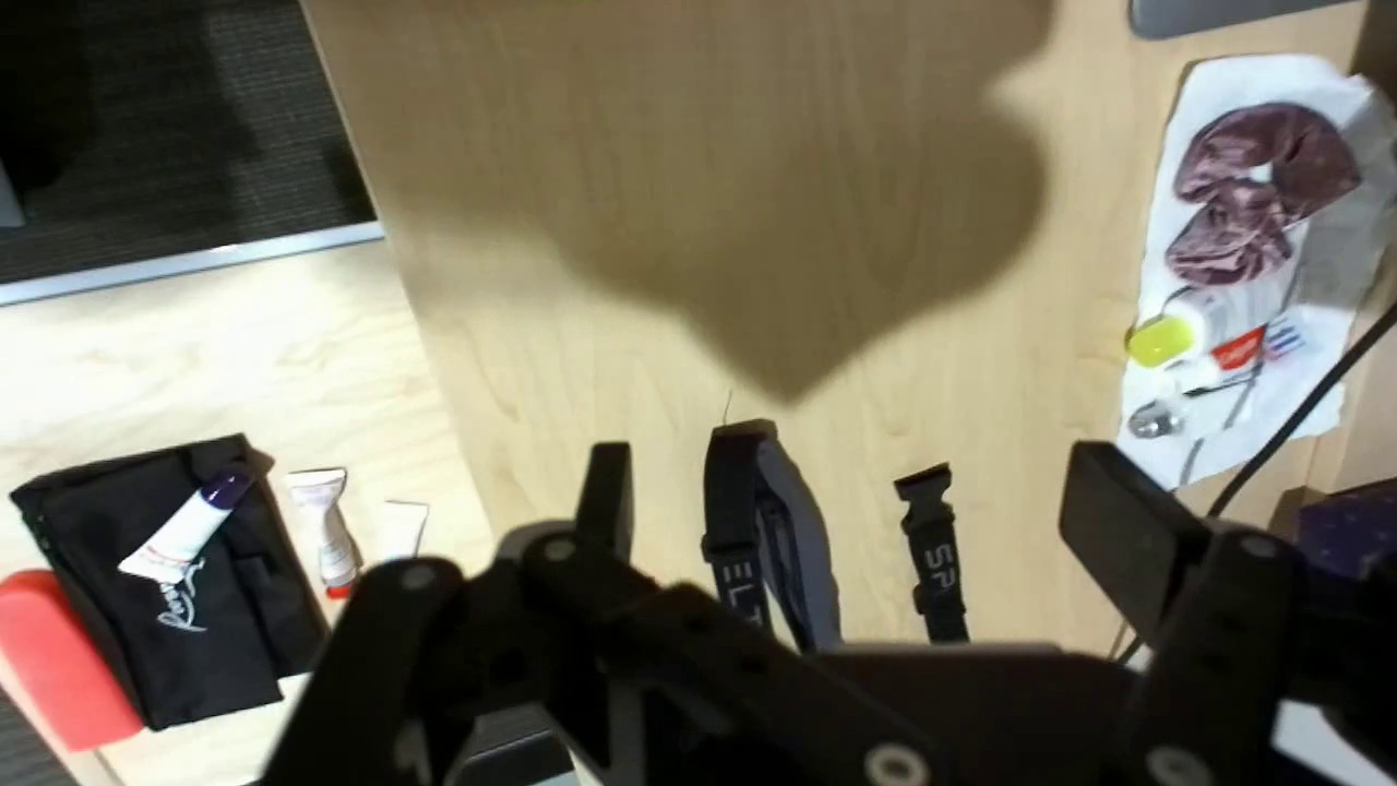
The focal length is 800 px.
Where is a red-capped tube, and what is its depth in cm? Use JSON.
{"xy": [326, 531], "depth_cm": 44.5}
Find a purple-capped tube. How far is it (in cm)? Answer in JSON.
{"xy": [188, 531], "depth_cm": 41.1}
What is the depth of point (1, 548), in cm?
41.2
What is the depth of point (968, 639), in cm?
54.8
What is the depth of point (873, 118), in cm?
36.6
